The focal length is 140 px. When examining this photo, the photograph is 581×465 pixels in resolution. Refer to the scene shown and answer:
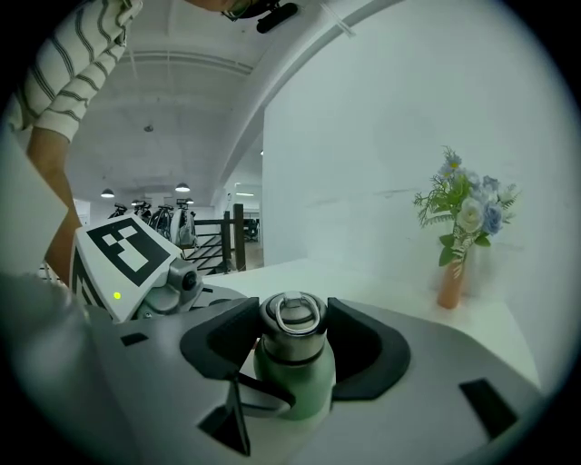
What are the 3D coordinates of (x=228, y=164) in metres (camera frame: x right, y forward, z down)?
(-1.337, 2.609, -1.422)

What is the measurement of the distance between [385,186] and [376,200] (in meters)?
0.055

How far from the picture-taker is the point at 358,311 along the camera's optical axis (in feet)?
0.249

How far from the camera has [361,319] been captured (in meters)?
0.068

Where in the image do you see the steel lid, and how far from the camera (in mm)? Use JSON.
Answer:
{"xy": [291, 311], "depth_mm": 98}

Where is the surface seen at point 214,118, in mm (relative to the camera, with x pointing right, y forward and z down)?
(-1830, 2476, -2713)

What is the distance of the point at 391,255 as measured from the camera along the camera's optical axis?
14.97 inches

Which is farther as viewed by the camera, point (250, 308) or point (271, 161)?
point (271, 161)

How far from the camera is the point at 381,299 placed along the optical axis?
28.9 centimetres

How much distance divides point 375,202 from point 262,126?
1.729 metres

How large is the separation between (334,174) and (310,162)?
18.7 cm

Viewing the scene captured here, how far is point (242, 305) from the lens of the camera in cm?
8.9

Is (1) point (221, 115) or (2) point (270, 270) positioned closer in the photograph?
(2) point (270, 270)

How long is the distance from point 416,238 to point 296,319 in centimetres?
42.9

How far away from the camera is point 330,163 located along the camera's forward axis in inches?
22.32

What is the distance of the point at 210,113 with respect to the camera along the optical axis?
229.6 cm

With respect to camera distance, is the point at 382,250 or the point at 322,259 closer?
the point at 382,250

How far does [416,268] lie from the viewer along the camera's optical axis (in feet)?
1.031
